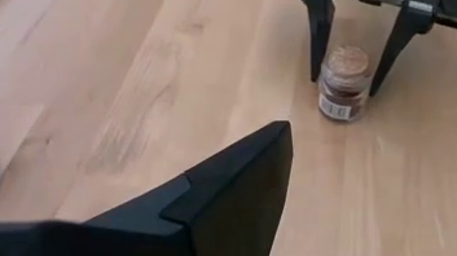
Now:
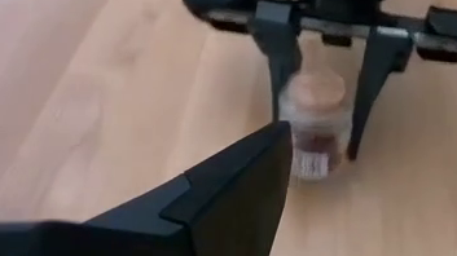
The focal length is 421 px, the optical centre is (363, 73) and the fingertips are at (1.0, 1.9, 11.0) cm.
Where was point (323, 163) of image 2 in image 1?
[347, 112]
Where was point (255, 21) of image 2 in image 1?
out of view
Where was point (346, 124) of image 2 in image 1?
[367, 85]
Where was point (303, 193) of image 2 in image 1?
[334, 126]
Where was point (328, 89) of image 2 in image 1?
[356, 63]
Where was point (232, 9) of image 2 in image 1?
out of view
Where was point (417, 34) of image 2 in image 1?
[435, 10]
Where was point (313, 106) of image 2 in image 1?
[344, 74]
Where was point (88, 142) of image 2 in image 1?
[169, 93]
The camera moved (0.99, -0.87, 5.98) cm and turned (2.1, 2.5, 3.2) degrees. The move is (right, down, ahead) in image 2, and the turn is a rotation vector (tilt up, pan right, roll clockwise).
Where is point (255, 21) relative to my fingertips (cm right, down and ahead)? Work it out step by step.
Same point in image 1: out of view, so can't triangulate
Depth by eye ~ 25.2 cm
Right of the camera = (x - centre x) * depth / focal length = (255 - 363) * 25.2 / 421 = -6.5 cm
Down from the camera = (y - centre y) * depth / focal length = (21 - 73) * 25.2 / 421 = -3.1 cm
Offset = (right, down, depth) - fingertips = (-6.5, -3.1, 25.2) - (1.0, 1.9, 11.0) = (-7.5, -5.0, 14.2) cm
Between the fingers? no
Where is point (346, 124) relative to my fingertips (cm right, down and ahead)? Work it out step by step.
Same point in image 1: (367, 85)
Lens distortion: small
Corrected for the turn = (367, 85) rotated by (-2.1, -2.5, -3.2) degrees = (350, 101)
Parallax in y = 101 - 124 = -23 px
Pixels from centre = 101 - 73 = 28 px
Depth = (focal length * move down - pixels from centre * move ahead) / parallax = (421 * (-0.87) - 28 * 5.98) / (-23) = (-366.27 - 167.44) / (-23) = -533.71 / (-23) = 23.2 cm
Right of the camera = (x - centre x) * depth / focal length = (346 - 363) * 23.2 / 421 = -0.9 cm
Down from the camera = (y - centre y) * depth / focal length = (124 - 73) * 23.2 / 421 = 2.8 cm
Offset = (right, down, depth) - fingertips = (-0.9, 2.8, 23.2) - (1.0, 1.9, 11.0) = (-1.9, 0.9, 12.2) cm
Between the fingers? no
